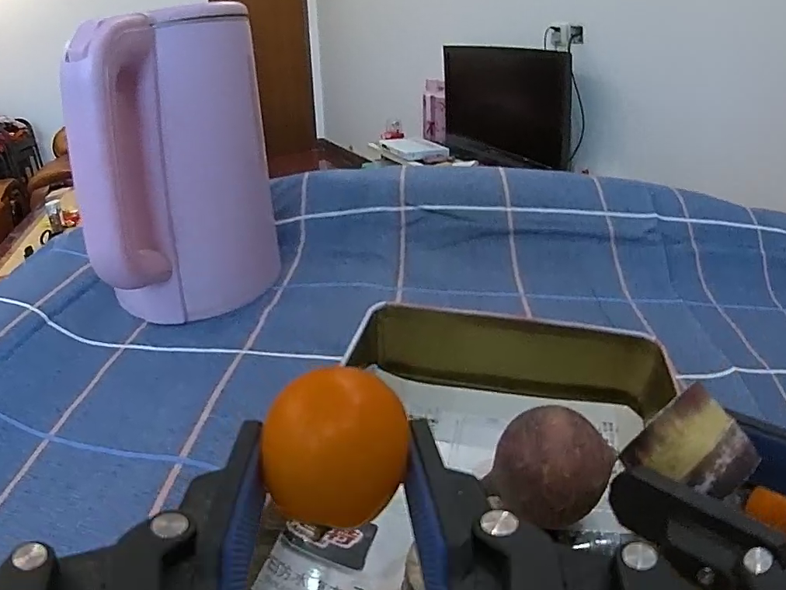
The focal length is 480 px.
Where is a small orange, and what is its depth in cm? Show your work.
Pixel: (337, 429)
Opposite edges: (326, 526), (342, 367)
Size in pixels = sqrt((342 - 326)**2 + (526 - 367)**2) = 160 px
Real size ~ 3.6 cm
Depth = focal length * real size / size in pixels = 480 * 3.6 / 160 = 10.8 cm
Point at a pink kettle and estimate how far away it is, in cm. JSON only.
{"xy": [160, 89], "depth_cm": 24.7}
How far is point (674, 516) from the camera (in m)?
0.084
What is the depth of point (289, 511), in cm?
9.9
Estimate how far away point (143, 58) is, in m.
0.230
